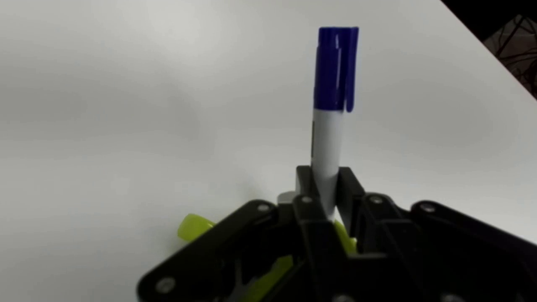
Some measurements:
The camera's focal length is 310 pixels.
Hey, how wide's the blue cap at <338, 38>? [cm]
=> about 2 centimetres
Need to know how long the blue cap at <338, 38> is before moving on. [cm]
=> about 4 centimetres
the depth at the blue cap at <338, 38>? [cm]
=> about 14 centimetres
